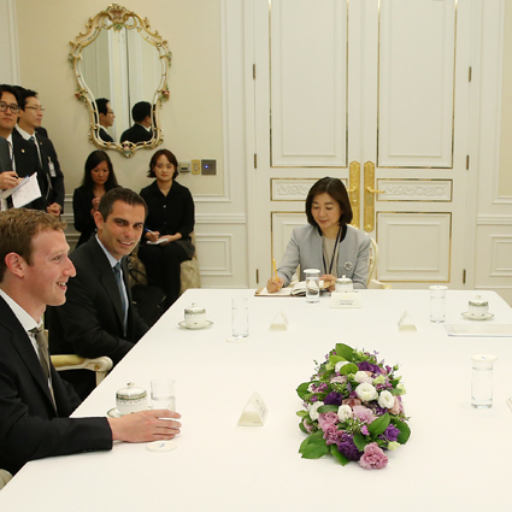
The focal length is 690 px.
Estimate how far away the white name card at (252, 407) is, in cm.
177.0
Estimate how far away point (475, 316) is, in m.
2.936
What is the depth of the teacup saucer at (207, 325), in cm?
276.1
